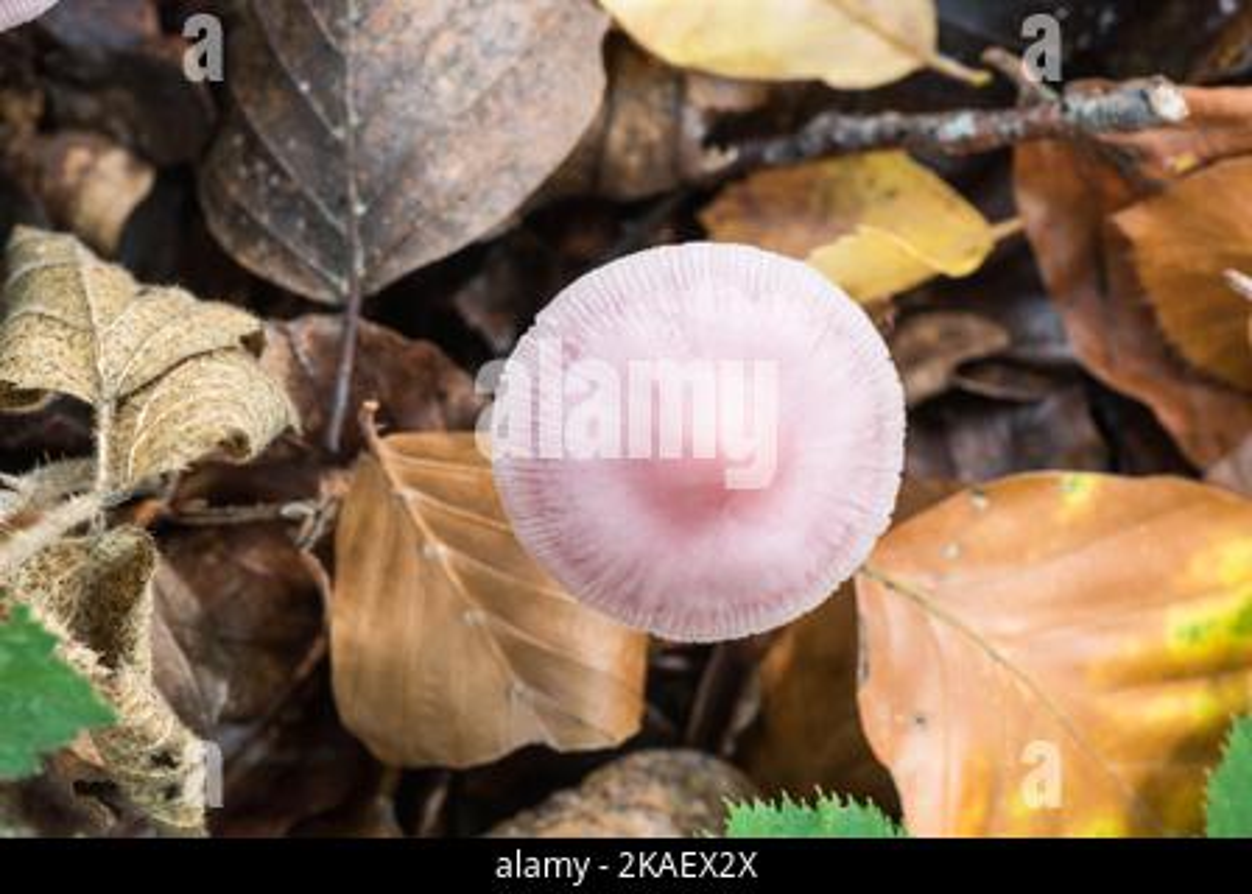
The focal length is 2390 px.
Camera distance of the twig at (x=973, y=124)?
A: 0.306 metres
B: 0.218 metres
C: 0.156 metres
A: 0.306 metres
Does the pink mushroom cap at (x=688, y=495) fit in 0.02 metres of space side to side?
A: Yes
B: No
B: No
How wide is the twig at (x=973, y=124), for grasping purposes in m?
0.005 metres
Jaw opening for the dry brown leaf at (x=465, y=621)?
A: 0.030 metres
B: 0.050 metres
A: 0.030 metres
